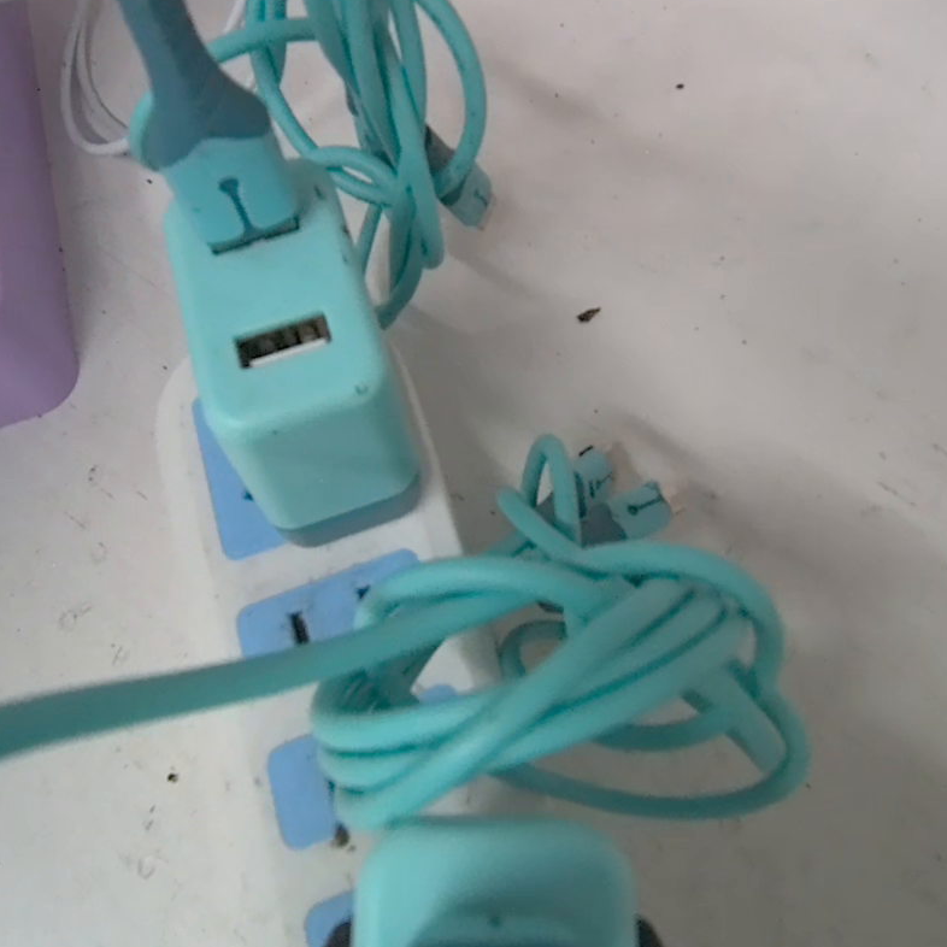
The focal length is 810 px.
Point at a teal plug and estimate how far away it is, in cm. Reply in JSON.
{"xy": [292, 364], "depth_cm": 10.2}
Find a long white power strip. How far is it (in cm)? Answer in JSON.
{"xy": [275, 589], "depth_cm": 13.3}
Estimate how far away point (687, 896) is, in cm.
14.6
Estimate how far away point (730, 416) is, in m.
0.175
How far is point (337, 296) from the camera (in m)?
0.102
